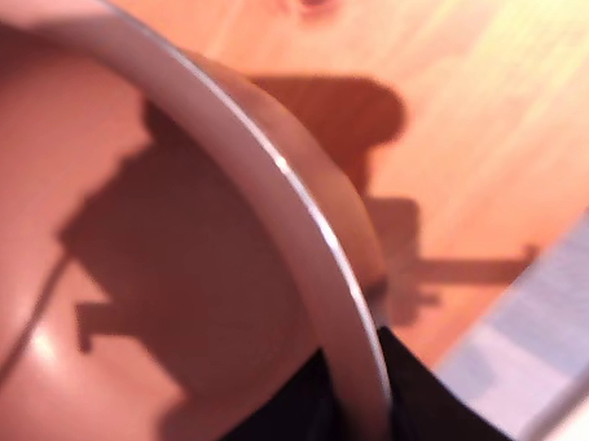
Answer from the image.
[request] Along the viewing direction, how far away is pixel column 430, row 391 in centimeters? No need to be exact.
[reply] About 10 centimeters.
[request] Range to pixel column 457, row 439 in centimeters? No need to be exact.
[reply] About 8 centimeters.
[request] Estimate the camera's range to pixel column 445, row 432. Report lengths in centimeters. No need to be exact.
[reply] About 8 centimeters.
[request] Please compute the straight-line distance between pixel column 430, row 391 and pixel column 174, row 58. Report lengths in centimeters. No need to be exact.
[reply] About 7 centimeters.
